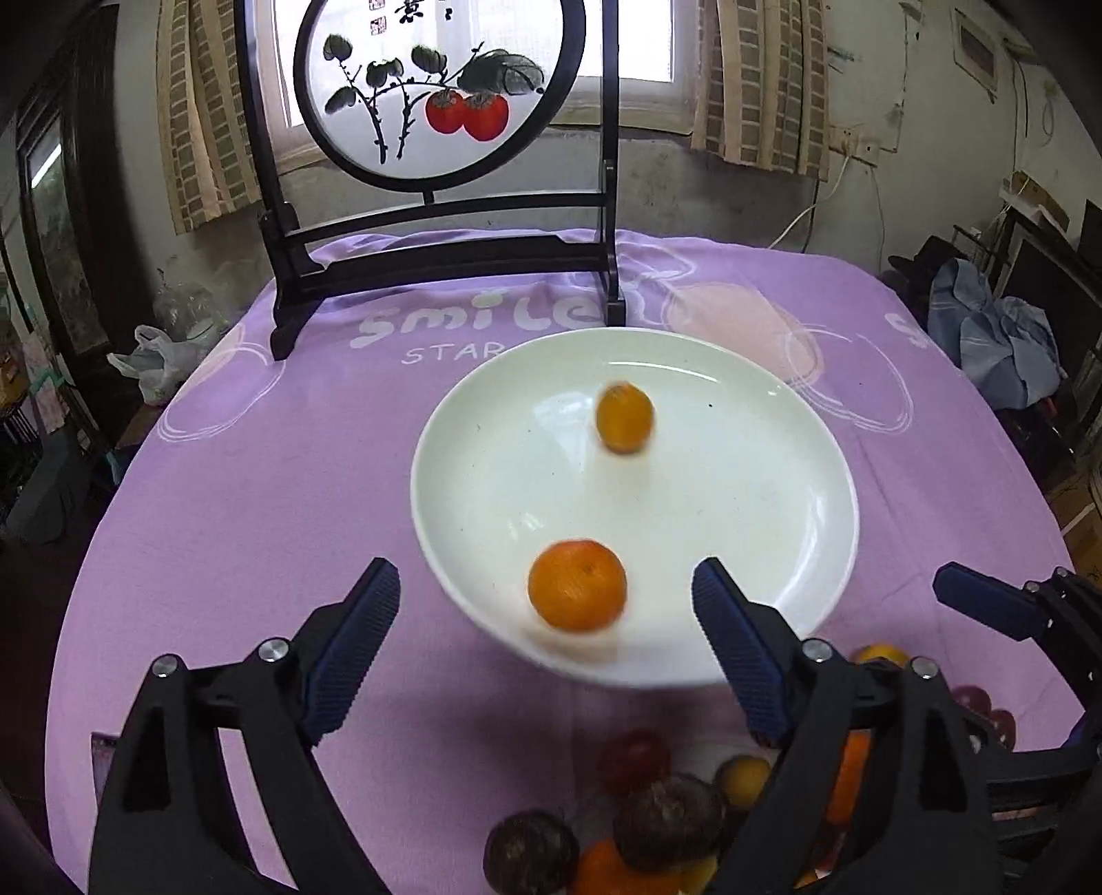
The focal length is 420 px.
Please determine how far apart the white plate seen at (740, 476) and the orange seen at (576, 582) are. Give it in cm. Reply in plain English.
Between the white plate seen at (740, 476) and the orange seen at (576, 582), the distance is 14.1 cm.
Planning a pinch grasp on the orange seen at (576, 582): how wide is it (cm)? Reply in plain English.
Measured across, the orange seen at (576, 582) comes to 4.3 cm.
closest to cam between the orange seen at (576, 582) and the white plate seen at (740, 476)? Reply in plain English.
When the orange seen at (576, 582) and the white plate seen at (740, 476) are compared by distance to the camera, the closer is the orange.
